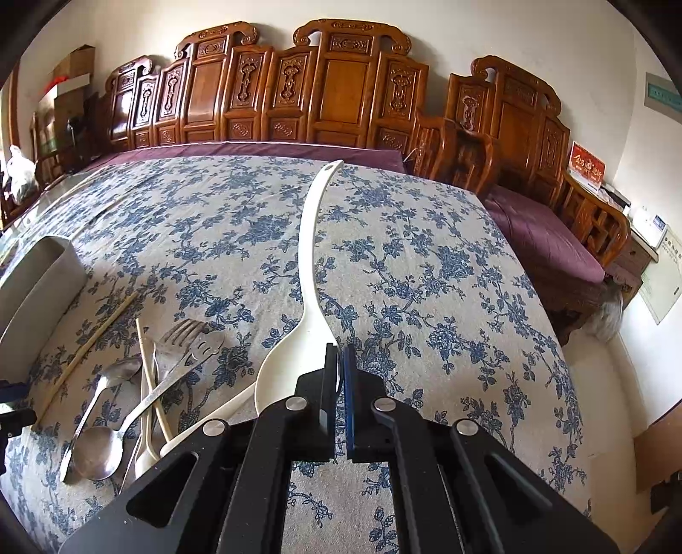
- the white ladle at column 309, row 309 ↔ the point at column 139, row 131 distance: 172.9 cm
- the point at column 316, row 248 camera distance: 28.2 cm
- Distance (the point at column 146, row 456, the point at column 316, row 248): 25.1 cm
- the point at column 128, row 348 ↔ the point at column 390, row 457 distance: 21.6 cm
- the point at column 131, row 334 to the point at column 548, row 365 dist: 39.4 cm
